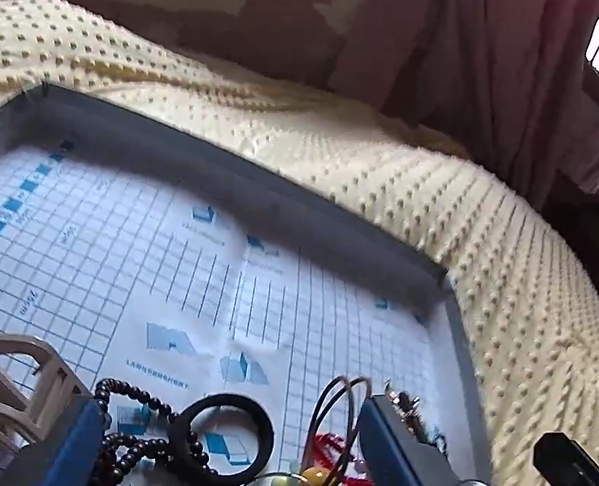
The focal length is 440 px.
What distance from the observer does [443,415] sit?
28.0 cm

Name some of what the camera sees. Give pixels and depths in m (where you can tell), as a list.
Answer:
- black ring (223, 439)
- tray (94, 123): 0.271 m
- red tassel (328, 447): 0.211 m

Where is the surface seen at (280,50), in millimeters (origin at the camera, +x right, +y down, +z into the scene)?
(-29, -450, 956)

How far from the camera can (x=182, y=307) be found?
228 mm

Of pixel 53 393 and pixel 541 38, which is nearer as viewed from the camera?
pixel 53 393

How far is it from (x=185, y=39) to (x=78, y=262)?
86.9 centimetres

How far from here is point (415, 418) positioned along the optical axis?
0.786 ft

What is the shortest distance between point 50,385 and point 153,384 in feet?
0.257

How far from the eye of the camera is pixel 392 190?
0.417 m

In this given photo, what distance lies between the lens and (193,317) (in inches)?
8.94

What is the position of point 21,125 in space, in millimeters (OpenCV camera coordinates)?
(-180, -84, 242)

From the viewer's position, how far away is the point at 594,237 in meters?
1.034

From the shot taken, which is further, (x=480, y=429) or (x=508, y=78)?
(x=508, y=78)

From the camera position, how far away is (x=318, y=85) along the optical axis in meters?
1.008

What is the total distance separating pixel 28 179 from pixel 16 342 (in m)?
0.154

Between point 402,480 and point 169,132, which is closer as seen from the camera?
point 402,480

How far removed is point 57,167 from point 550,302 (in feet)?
1.620

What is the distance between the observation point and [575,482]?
0.132 metres
